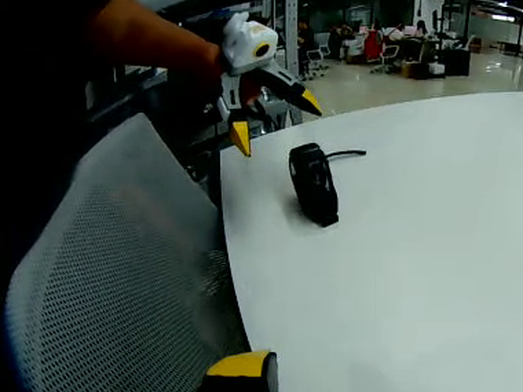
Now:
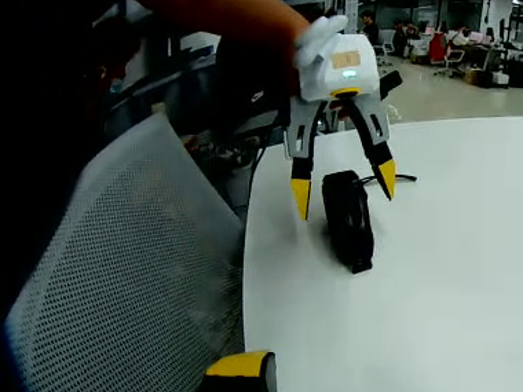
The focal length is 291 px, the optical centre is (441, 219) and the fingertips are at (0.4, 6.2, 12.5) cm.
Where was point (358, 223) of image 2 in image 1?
[323, 183]
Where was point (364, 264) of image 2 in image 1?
[331, 218]
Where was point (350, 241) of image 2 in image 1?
[317, 199]
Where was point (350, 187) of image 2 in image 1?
[313, 154]
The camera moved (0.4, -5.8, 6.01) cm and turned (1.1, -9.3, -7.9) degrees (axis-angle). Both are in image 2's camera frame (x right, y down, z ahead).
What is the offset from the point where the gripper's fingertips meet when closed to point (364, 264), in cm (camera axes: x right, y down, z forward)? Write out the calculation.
Same point in image 1: (331, 218)
Lens distortion: small
With the camera's turn undone = (331, 218) rotated by (-1.1, 9.3, 7.9) degrees = (383, 212)
Parallax in y = 212 − 264 = -52 px
Pixels from centre = 212 − 219 = -7 px
Depth = (focal length × move down − pixels from centre × move ahead) / parallax = (291 × (-5.8) − (-7) × 6.01) / (-52) = (-1687.8 − (-42.07)) / (-52) = -1645.73 / (-52) = 31.6 cm
Right of the camera ≈ -8.7 cm
Down from the camera ≈ 5.0 cm
From the fingertips = (right, down, depth) − fingertips = (-8.7, 5.0, 31.6) − (0.4, 6.2, 12.5) = (-9.1, -1.2, 19.1) cm
Would closing now pinch that exact spot? no
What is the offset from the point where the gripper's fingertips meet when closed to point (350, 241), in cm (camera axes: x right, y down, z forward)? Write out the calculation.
Same point in image 1: (317, 199)
Lens distortion: too large to triangulate
Depth ≈ 30.3 cm
Right of the camera ≈ -9.9 cm
Down from the camera ≈ 2.3 cm
From the fingertips = (right, down, depth) − fingertips = (-9.9, 2.3, 30.3) − (0.4, 6.2, 12.5) = (-10.3, -3.9, 17.8) cm
Would closing now pinch that exact spot? no
